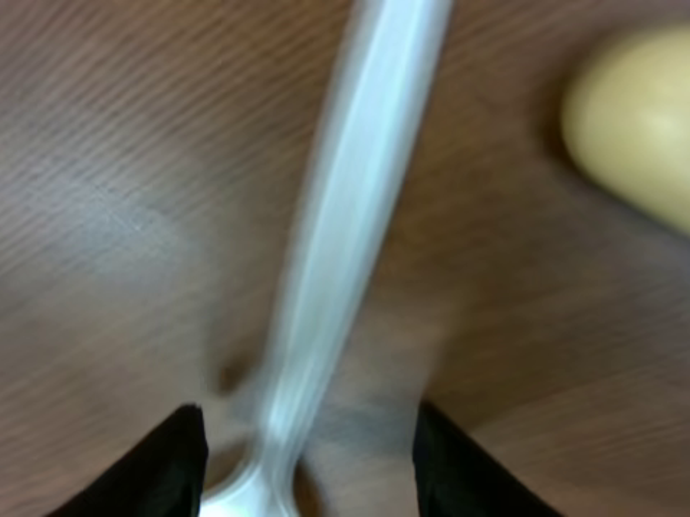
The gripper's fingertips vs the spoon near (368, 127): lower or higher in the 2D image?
Lower.
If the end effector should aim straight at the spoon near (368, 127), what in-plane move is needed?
Right 1.0 centimeters, up 5.9 centimeters.
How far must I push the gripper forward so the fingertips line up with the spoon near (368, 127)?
0.5 centimeters.
